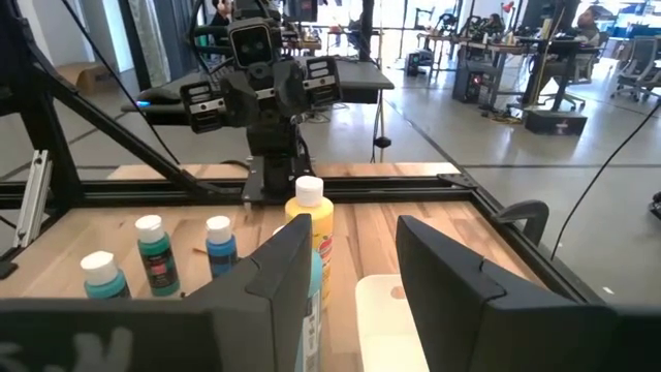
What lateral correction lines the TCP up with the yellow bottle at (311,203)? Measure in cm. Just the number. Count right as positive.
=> -2.7
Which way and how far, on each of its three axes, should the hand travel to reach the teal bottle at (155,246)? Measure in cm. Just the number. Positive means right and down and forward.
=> (-20.5, 13.8, 23.2)
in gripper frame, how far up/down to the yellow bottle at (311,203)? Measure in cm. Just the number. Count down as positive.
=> 7.2
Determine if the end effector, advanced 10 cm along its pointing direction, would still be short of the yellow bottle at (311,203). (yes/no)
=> Yes
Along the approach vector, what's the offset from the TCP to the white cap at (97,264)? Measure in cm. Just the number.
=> 16.9
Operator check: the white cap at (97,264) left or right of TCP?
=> left
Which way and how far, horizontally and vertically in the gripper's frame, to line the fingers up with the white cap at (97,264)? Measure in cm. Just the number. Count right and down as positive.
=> (-22.6, 12.0)
